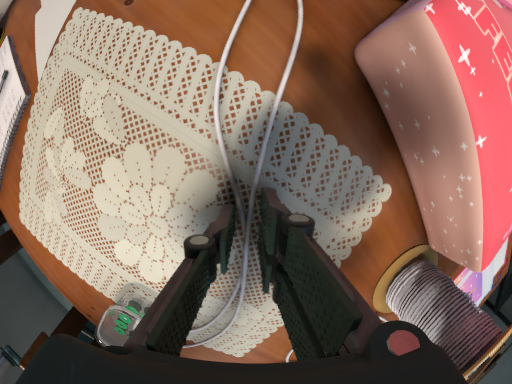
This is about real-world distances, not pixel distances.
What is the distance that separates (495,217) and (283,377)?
186 millimetres

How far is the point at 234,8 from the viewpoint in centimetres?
14.2

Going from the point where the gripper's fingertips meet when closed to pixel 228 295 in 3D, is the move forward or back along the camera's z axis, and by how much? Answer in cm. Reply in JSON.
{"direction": "forward", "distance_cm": 4.9}

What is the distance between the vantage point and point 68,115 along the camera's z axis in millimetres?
159

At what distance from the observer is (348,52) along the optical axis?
0.510 feet

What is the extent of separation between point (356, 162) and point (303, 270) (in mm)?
135

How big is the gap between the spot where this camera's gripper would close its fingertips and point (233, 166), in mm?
55

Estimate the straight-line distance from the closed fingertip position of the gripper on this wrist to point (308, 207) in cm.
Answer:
6.2

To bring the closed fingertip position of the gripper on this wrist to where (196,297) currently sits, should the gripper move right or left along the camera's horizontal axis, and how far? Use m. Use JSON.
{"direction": "left", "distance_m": 0.022}

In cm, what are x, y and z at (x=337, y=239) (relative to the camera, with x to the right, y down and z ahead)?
(8.4, 4.9, 20.6)

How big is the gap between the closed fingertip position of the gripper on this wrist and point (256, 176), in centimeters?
4.5

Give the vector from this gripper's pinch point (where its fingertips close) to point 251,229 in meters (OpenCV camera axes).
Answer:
(0.003, 0.005, 0.027)

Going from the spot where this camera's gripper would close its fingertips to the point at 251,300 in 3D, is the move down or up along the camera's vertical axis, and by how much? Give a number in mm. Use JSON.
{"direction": "down", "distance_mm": 96}

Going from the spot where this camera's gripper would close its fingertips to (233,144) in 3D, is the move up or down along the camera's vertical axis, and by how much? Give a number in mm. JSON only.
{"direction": "up", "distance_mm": 71}

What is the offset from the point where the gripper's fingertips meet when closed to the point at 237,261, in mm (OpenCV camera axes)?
(-12, 40, 36)

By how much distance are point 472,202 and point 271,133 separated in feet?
0.571

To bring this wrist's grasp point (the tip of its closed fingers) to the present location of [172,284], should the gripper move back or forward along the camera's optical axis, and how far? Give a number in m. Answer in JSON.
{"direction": "back", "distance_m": 0.083}

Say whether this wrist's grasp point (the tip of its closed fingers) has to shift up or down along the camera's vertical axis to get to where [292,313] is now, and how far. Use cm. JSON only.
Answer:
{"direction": "down", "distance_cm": 3.4}

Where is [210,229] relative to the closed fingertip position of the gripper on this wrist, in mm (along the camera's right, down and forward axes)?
(-26, -3, -22)

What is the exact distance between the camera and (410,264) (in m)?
0.212
